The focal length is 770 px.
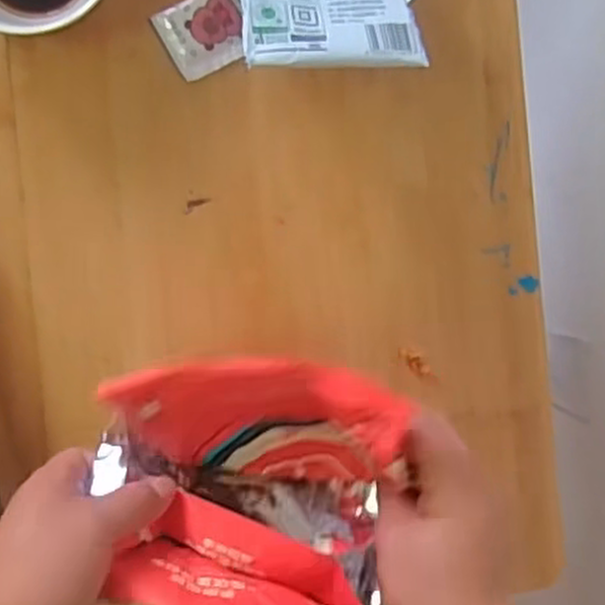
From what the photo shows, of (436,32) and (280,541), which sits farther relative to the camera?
(436,32)

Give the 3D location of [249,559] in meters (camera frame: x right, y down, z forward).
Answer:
(-0.027, 0.130, 0.410)

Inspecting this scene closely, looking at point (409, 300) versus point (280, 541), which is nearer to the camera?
point (280, 541)

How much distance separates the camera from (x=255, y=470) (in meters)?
0.451

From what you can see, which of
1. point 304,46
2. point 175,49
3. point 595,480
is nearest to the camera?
point 304,46

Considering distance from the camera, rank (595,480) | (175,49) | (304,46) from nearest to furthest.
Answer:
(304,46) < (175,49) < (595,480)

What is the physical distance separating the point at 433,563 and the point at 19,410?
273mm

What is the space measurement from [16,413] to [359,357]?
0.224 m

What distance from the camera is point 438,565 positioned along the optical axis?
0.380 metres

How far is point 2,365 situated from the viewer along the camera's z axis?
490mm

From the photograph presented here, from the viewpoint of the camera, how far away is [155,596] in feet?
1.229

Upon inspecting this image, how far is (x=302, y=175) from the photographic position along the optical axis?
1.666 feet

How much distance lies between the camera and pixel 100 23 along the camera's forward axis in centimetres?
47.7

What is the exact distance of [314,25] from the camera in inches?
15.90

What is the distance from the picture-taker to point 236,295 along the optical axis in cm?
51.1

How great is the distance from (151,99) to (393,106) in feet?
0.527

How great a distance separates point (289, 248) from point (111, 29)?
0.600ft

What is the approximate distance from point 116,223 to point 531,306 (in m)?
0.285

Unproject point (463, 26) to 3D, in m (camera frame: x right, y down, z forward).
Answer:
(0.109, -0.186, 0.507)

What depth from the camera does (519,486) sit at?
54.5 centimetres

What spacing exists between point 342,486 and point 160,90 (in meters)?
0.269

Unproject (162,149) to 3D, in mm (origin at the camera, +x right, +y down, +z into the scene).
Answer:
(-91, -100, 495)
